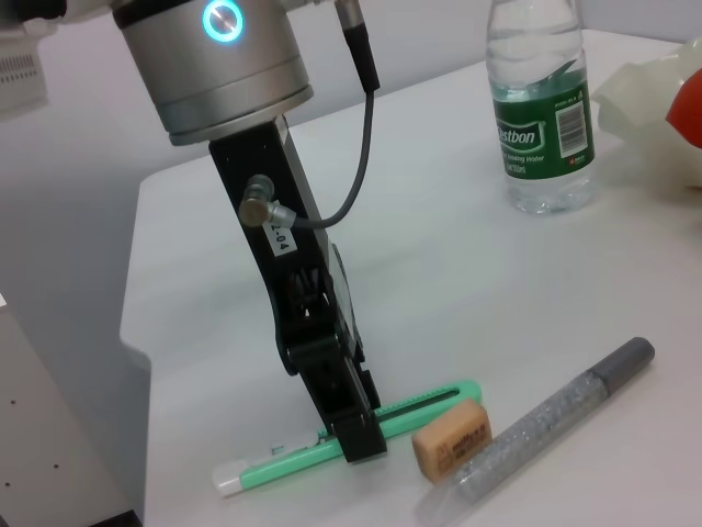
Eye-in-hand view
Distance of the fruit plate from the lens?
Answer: 496 millimeters
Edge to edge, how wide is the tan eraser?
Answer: 21 millimeters
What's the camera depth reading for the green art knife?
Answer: 306 millimeters
